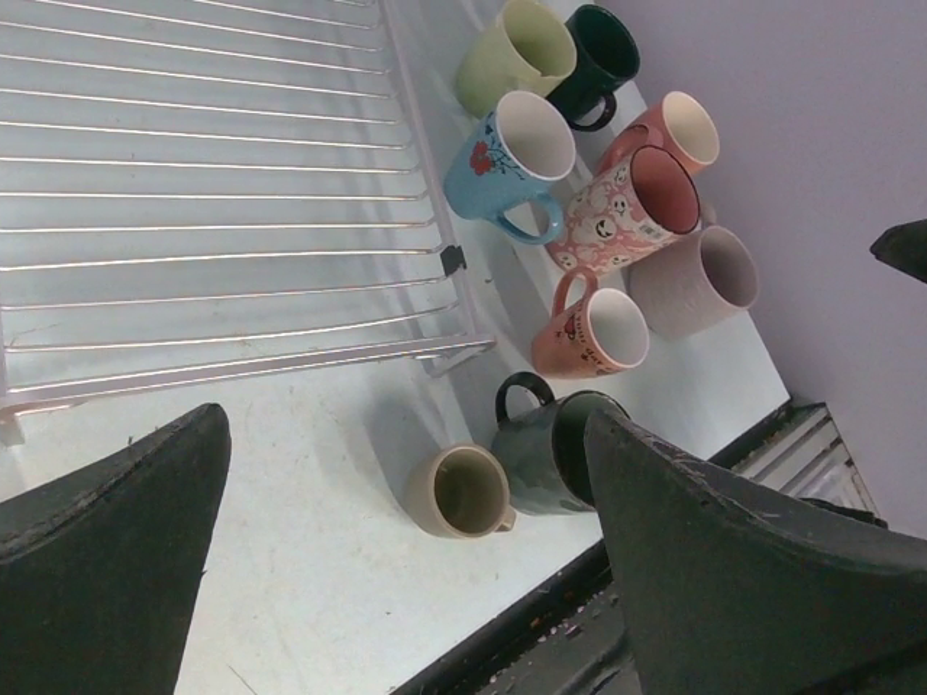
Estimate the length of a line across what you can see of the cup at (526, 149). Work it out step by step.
Physical size ≈ 10.8 cm
Edge pixels: (495, 221), (547, 102)
Apparent size = √((547 - 495)² + (221 - 102)²) = 130 px
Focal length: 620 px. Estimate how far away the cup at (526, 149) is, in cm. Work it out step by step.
Depth = focal length × physical size / apparent size = 620 × 10.8 / 130 = 51.5 cm
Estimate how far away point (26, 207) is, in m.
0.403
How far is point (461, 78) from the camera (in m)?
0.613
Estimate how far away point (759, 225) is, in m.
0.765
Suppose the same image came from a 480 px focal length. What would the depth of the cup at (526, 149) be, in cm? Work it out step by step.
Depth = focal length × physical size / apparent size = 480 × 10.8 / 130 = 39.9 cm
